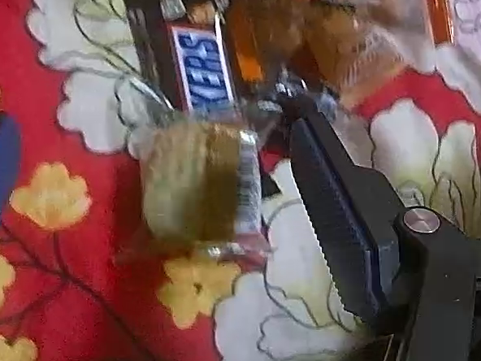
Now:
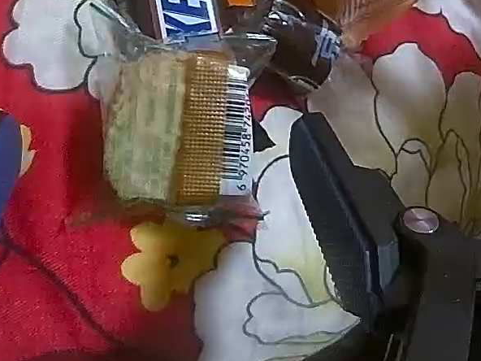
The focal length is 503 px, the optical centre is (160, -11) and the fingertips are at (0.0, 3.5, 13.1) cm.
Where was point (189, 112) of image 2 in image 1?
[210, 168]
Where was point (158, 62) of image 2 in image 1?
[186, 128]
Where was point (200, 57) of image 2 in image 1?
[219, 124]
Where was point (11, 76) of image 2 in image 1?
[65, 140]
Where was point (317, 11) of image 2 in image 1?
[319, 79]
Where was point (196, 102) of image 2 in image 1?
[215, 159]
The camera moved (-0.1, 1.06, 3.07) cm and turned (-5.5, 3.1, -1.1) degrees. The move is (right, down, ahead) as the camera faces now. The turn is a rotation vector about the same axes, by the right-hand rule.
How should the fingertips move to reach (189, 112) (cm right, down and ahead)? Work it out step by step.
Match in image 1: (210, 168)
Lens distortion: too large to triangulate
Depth: about 11.1 cm
Right of the camera = (x - centre x) * depth / focal length = (189 - 160) * 11.1 / 503 = 0.6 cm
Down from the camera = (y - centre y) * depth / focal length = (112 - (-11)) * 11.1 / 503 = 2.7 cm
Offset = (right, down, depth) - fingertips = (0.6, 2.7, 11.1) - (0.0, 3.5, 13.1) = (0.6, -0.8, -2.0) cm
Would the fingertips close on that exact spot? maybe
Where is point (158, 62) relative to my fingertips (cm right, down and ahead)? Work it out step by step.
Match in image 1: (186, 128)
Lens distortion: too large to triangulate
Depth: about 11.4 cm
Right of the camera = (x - centre x) * depth / focal length = (158 - 160) * 11.4 / 503 = 0.0 cm
Down from the camera = (y - centre y) * depth / focal length = (62 - (-11)) * 11.4 / 503 = 1.7 cm
Offset = (right, down, depth) - fingertips = (0.0, 1.7, 11.4) - (0.0, 3.5, 13.1) = (0.0, -1.8, -1.7) cm
Would the fingertips close on that exact spot? no
